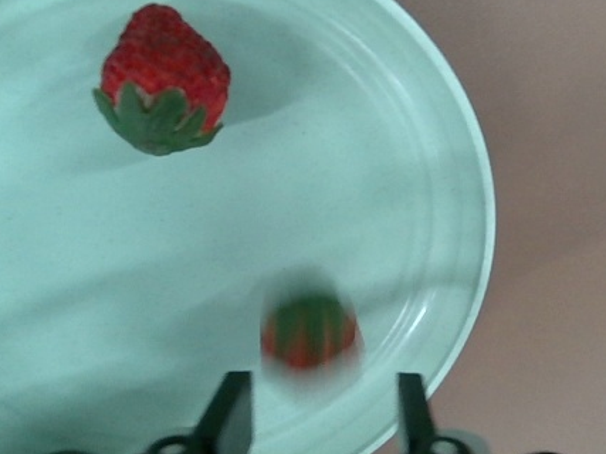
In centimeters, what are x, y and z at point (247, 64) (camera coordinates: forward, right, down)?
(15.9, -1.6, -4.7)

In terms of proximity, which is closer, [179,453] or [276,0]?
[179,453]

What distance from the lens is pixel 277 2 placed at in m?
0.147

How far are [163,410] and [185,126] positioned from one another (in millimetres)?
113

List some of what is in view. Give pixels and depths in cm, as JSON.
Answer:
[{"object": "blurred strawberry", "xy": [310, 332], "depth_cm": 18.6}]

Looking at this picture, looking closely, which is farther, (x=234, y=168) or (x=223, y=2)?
(x=234, y=168)

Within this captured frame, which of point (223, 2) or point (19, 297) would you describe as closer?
point (223, 2)

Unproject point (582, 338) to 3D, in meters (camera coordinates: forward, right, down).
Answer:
(0.238, 0.125, 0.050)

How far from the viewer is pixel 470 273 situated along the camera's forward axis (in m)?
0.181

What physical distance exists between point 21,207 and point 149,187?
0.117 ft

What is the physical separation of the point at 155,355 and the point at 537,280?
5.89 inches

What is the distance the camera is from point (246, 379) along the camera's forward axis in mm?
162

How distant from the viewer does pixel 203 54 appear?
13.9cm

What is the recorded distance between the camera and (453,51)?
174 millimetres

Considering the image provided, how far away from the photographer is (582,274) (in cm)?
22.3

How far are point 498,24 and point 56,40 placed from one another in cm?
13.3

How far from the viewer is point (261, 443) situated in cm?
20.9

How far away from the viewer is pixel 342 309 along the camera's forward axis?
19.3 cm
